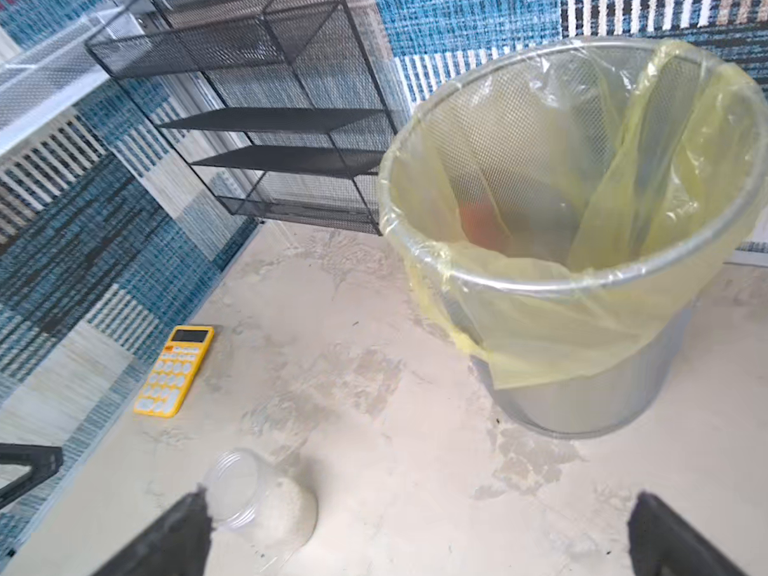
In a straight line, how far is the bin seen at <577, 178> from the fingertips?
16.1 inches
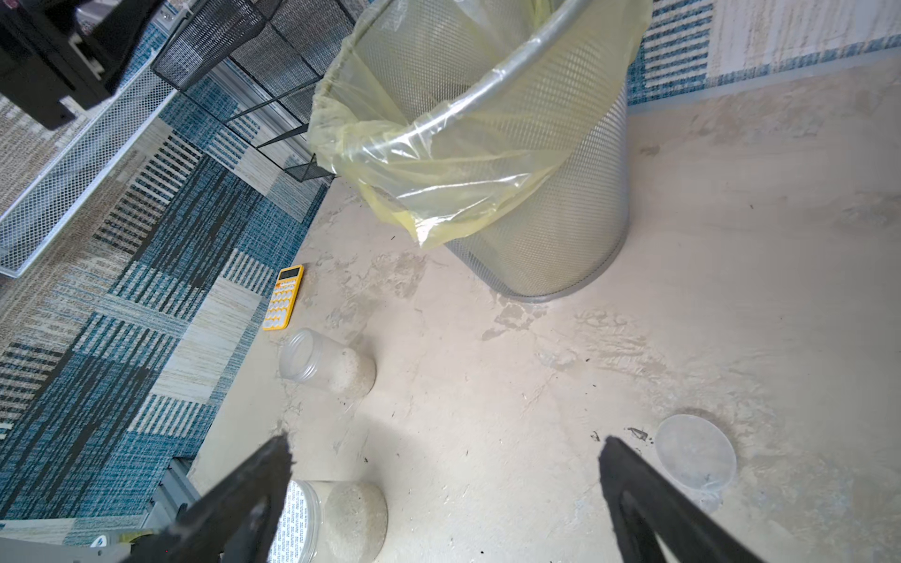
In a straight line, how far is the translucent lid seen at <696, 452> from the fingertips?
11.5 inches
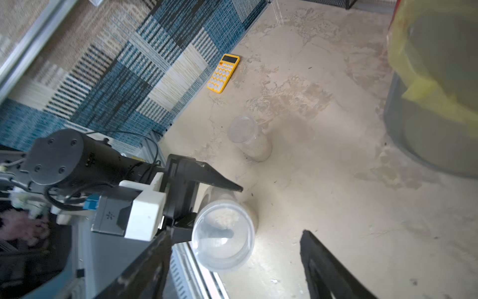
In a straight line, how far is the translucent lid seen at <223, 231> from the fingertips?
2.1 inches
